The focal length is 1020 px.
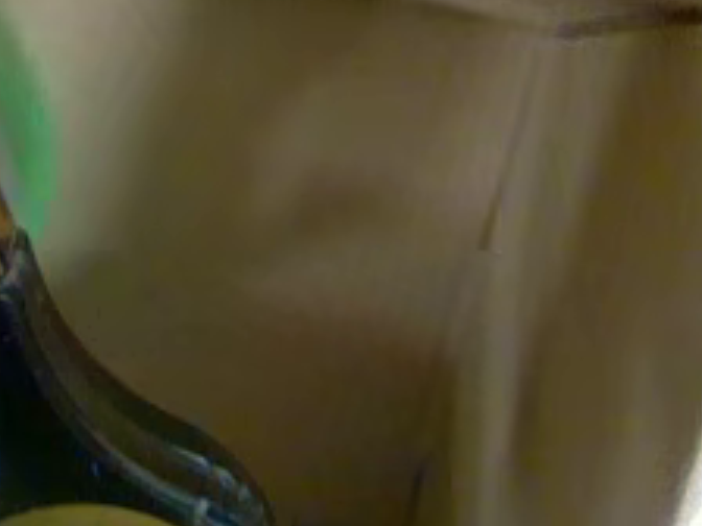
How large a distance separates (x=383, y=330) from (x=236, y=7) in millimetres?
71

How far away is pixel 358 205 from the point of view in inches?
8.21

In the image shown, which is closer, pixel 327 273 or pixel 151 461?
pixel 151 461

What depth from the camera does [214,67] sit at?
0.200 metres

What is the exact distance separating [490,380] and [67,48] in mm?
105

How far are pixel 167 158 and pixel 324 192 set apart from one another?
0.032 metres

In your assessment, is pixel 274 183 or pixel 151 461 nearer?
pixel 151 461

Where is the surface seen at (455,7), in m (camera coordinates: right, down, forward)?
(0.019, -0.049, 0.201)

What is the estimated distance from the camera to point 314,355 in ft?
0.703

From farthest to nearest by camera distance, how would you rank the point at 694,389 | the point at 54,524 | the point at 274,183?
the point at 274,183 → the point at 694,389 → the point at 54,524

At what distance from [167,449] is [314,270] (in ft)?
0.414

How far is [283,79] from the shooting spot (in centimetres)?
20.2

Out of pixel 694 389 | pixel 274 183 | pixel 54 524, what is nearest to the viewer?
pixel 54 524

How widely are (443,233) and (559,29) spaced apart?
44 millimetres

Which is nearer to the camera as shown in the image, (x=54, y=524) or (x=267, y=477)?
(x=54, y=524)

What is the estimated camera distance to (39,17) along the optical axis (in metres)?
0.196

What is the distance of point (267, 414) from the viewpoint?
216mm

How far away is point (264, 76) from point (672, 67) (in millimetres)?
78

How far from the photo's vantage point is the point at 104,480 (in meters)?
0.081

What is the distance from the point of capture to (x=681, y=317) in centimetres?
13.4

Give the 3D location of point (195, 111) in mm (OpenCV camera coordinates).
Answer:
(-31, -30, 202)

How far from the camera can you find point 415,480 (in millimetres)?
221

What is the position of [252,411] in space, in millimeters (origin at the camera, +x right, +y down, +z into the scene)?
(-21, 31, 216)
